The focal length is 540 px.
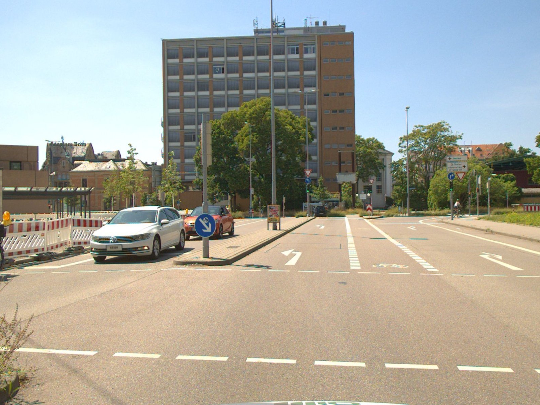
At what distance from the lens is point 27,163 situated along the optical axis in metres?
55.9

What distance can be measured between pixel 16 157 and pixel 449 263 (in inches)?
2026

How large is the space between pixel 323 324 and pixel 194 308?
2.13m

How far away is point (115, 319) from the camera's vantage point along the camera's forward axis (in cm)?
735

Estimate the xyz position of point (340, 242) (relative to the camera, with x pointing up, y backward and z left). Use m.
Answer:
(-1.50, -21.40, -2.77)

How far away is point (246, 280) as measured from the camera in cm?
1112

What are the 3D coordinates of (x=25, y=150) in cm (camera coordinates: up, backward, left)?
(505, -5578, 2468)

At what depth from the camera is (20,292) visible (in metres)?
10.2

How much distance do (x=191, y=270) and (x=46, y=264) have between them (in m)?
5.73

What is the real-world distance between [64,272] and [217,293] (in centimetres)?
556

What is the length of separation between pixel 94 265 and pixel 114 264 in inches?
22.2

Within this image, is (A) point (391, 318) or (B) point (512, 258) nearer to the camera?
(A) point (391, 318)

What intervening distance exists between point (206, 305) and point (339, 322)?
234cm

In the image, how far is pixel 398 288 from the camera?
997 centimetres

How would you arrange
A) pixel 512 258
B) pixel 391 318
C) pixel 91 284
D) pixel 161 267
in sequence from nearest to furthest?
1. pixel 391 318
2. pixel 91 284
3. pixel 161 267
4. pixel 512 258

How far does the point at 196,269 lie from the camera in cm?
1290

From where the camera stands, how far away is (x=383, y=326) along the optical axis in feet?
22.1

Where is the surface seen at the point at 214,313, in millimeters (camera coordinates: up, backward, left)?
(-1495, -7740, 781)

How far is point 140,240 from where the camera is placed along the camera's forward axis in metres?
15.3

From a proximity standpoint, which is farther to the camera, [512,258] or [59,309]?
[512,258]

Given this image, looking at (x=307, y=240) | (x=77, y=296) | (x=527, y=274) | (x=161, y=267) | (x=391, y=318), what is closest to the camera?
(x=391, y=318)

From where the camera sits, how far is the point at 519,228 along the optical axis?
29.6 meters

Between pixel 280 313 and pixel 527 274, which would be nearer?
pixel 280 313
